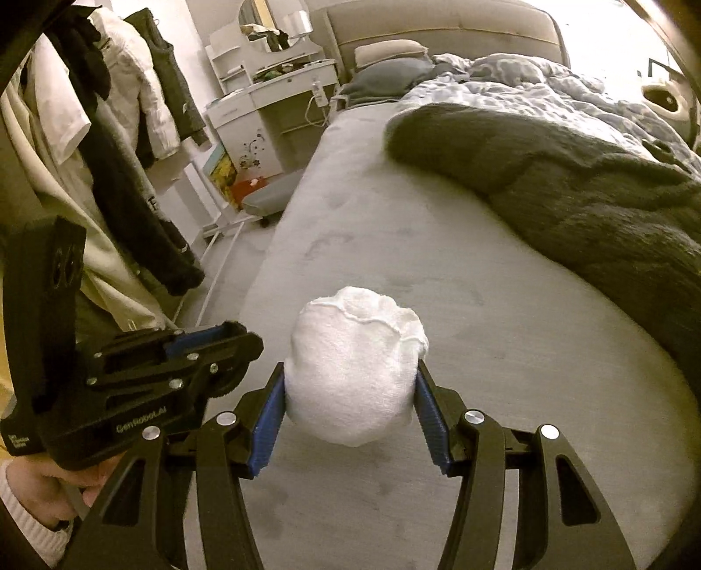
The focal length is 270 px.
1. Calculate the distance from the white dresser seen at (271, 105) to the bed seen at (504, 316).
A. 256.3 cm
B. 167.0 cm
B. 167.0 cm
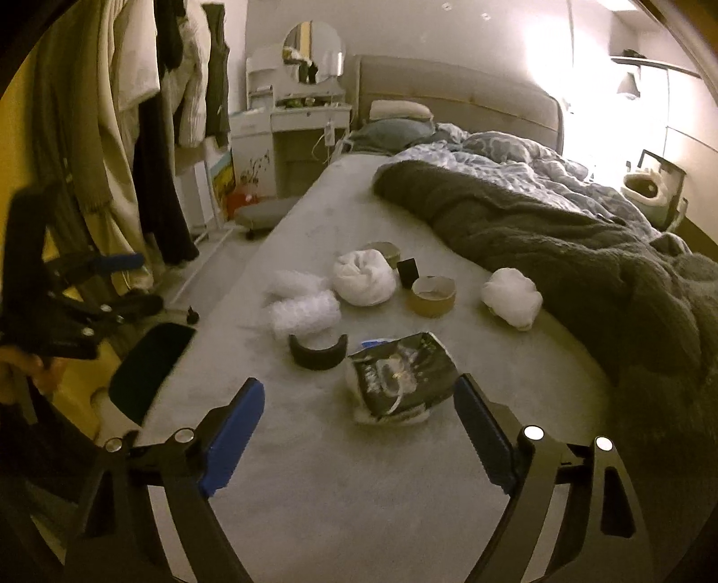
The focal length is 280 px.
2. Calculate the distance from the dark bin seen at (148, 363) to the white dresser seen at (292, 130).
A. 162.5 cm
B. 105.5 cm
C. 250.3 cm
A. 162.5 cm
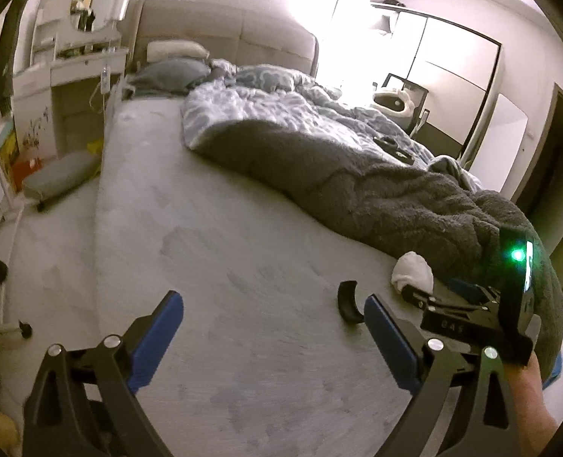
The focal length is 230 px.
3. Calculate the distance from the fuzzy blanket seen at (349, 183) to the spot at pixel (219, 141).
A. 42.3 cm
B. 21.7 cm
B. 21.7 cm
